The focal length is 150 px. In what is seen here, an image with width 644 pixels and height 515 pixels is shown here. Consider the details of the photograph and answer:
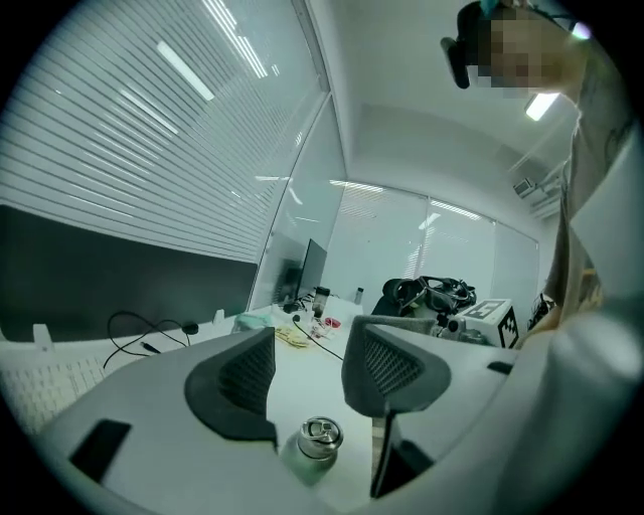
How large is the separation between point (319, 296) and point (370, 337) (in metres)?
0.913

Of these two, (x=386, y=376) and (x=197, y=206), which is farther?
(x=197, y=206)

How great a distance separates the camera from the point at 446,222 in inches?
69.59

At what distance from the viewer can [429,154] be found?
1.927 meters

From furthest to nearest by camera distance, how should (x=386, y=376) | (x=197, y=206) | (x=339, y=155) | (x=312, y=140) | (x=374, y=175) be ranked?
(x=374, y=175) → (x=339, y=155) → (x=312, y=140) → (x=197, y=206) → (x=386, y=376)

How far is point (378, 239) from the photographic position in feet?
6.364

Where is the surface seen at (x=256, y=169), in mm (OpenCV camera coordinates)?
(-268, -354, 550)

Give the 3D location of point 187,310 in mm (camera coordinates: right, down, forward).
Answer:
(-416, 173, 368)

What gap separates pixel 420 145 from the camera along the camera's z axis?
1978 mm

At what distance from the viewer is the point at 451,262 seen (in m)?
1.684

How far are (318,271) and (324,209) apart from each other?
2.137 feet

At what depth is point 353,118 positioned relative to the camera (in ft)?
5.275

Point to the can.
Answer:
(321,439)

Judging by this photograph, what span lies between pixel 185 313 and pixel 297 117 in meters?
1.037

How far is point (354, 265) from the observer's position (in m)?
1.956

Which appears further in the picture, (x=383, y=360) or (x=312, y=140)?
(x=312, y=140)

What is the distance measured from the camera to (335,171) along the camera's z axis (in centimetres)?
156.0

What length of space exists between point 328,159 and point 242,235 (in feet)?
3.697
